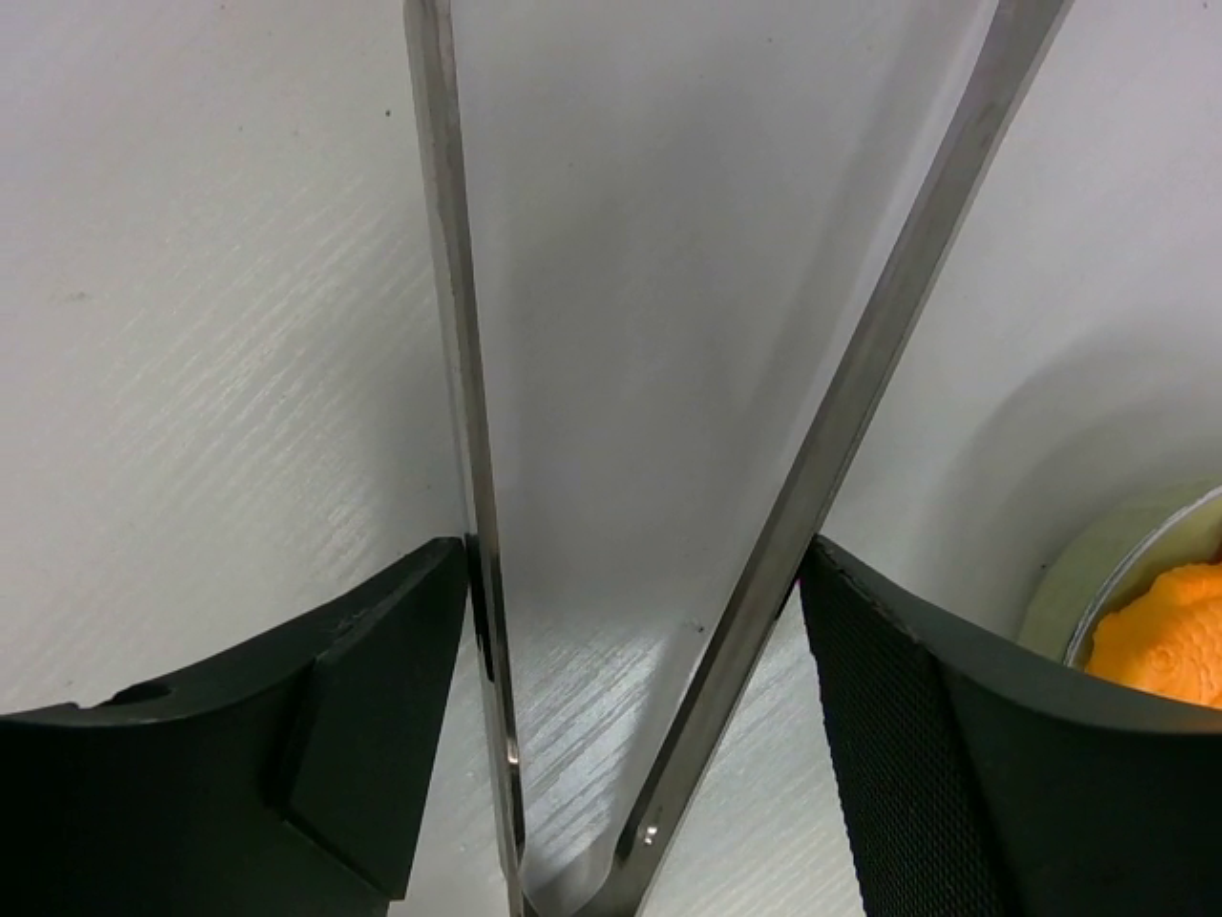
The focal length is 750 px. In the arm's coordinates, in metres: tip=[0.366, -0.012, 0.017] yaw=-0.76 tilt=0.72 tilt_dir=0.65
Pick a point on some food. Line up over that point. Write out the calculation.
Food: pixel (1165, 621)
Where the gripper would land: (622, 548)
Gap right in the picture ≈ 0.107 m
Gap up in the picture ≈ -0.014 m
Picture right, in the arm's axes = (cos(yaw), sin(yaw)) = (cos(-0.76), sin(-0.76)) = (0.725, -0.689)
Picture up, in the arm's axes = (-sin(yaw), cos(yaw)) = (0.689, 0.725)
Move = gap right × picture right + gap up × picture up = 0.107 × (0.725, -0.689) + (-0.014) × (0.689, 0.725) = (0.068, -0.084) m
New position = tip + move = (0.366, -0.012) + (0.068, -0.084) = (0.434, -0.096) m
Length of the move = √(0.068² + (-0.084)²) = 0.108 m
Lined up before the move (within 0.02 m)? 0.108 ≥ 0.02, so no
